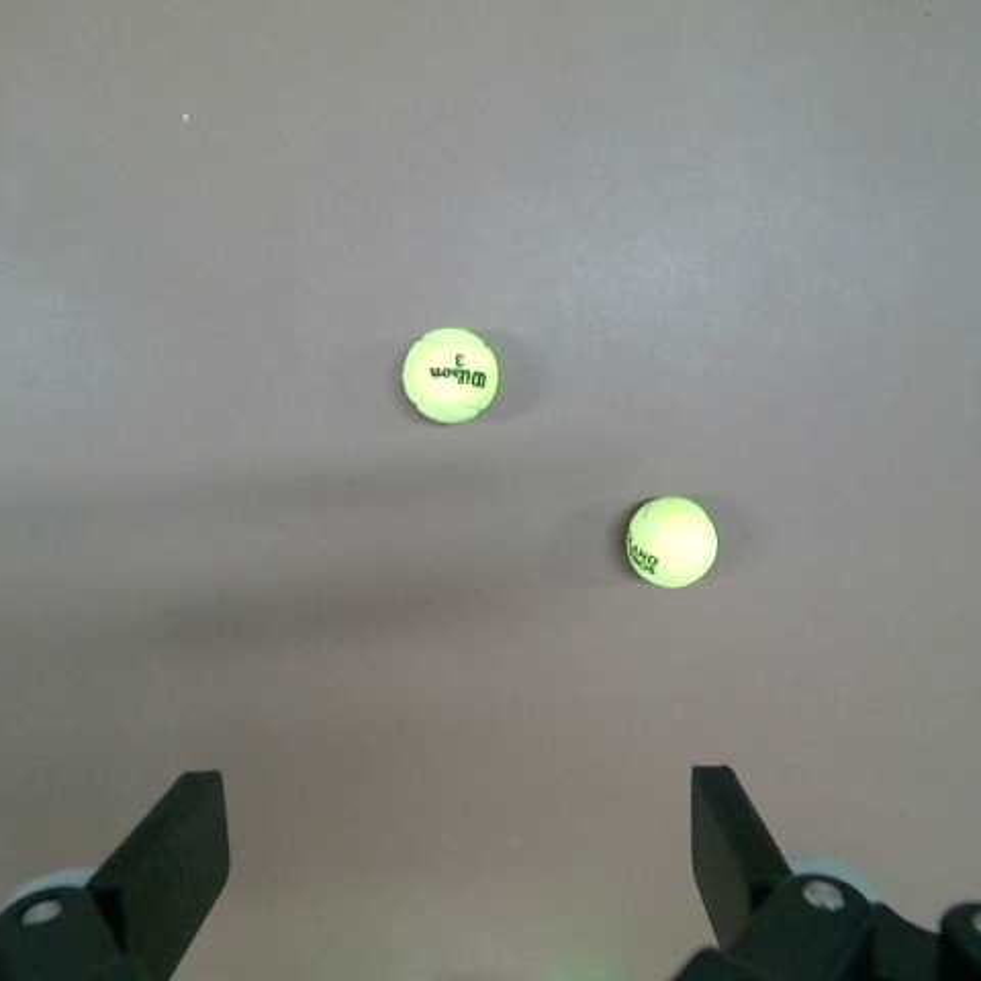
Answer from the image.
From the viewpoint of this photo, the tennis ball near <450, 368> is 54.9 centimeters away.
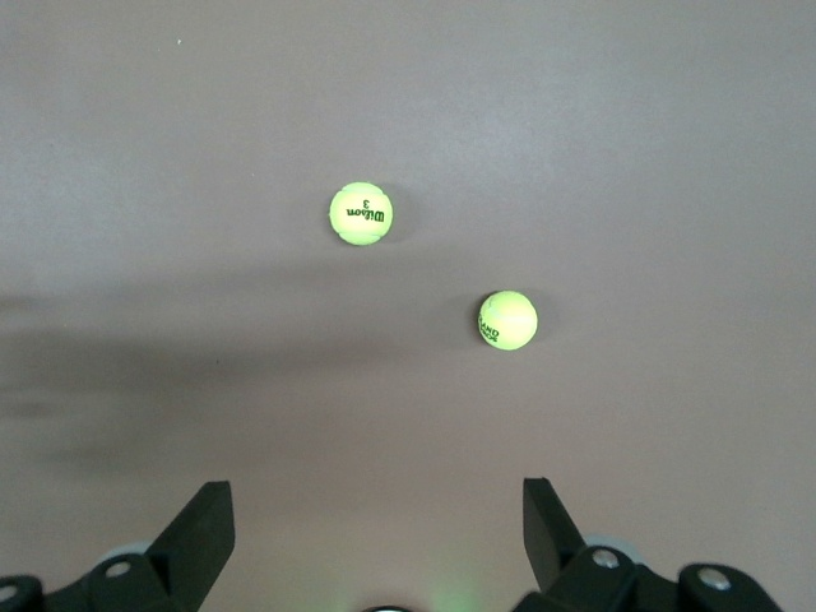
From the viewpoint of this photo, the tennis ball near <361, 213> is 51.8 centimeters away.
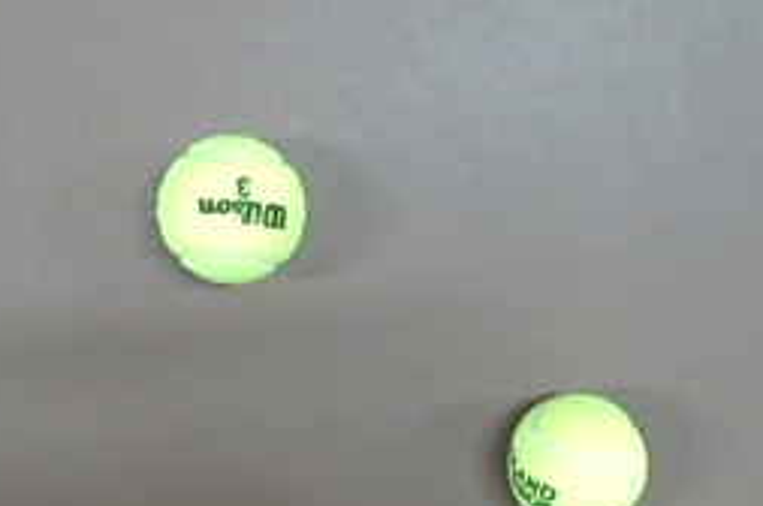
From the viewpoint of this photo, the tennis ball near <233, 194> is 51.7 centimeters away.
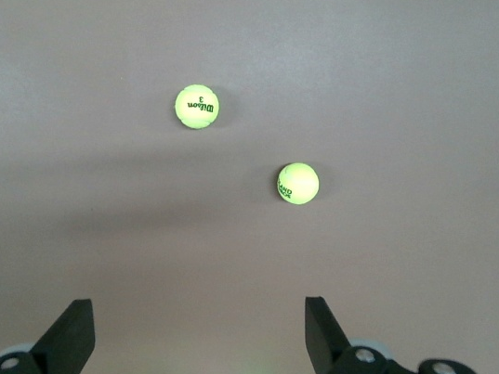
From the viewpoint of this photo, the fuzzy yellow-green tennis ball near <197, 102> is 54.1 centimeters away.
